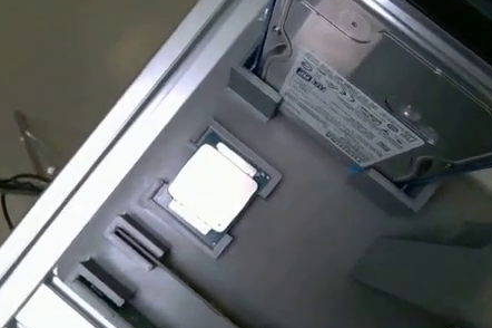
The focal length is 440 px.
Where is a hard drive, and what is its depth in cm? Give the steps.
Location: (375, 80)
Endpoints: (275, 2), (486, 165)
Size in the image = sqrt((486 - 275)^2 + (165 - 2)^2) = 267 px
Real size: about 9.9 cm
Depth = focal length * real size / size in the image = 440 * 9.9 / 267 = 16.3 cm
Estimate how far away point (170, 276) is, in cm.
27.3
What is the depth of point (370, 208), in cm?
26.6
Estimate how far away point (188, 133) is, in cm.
27.5
